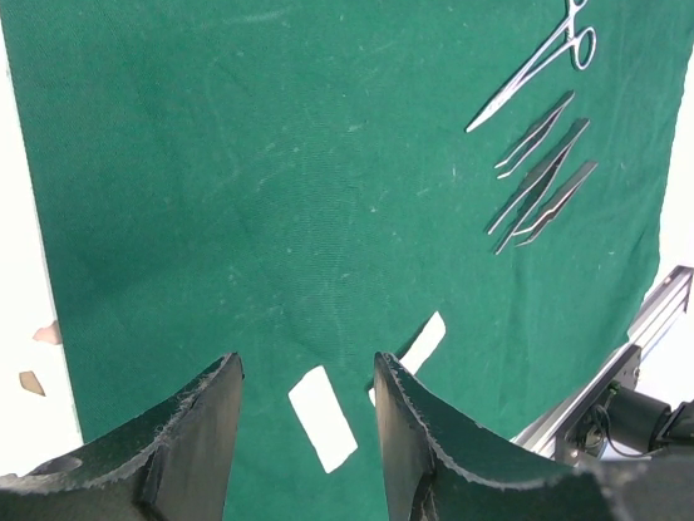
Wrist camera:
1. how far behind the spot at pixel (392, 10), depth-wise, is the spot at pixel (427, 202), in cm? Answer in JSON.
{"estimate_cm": 4.9}
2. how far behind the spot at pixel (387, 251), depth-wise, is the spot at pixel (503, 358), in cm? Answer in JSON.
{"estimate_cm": 11.9}
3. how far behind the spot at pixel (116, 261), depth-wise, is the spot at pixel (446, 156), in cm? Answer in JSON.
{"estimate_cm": 11.1}
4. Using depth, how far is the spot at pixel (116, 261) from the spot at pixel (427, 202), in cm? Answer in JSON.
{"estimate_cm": 17.2}
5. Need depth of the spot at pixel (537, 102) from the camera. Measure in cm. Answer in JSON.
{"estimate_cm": 33.9}
